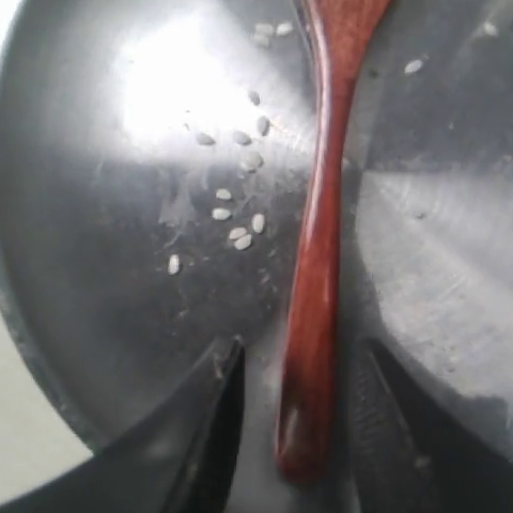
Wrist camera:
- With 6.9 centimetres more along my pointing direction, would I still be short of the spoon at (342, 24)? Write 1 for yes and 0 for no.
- 0
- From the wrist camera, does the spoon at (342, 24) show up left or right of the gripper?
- Horizontally, the spoon at (342, 24) is offset from the gripper to the right.
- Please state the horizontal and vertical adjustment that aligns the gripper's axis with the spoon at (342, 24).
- To center the spoon at (342, 24) on the tool axis, the gripper moves 1.2 centimetres to the right and 7.5 centimetres up.
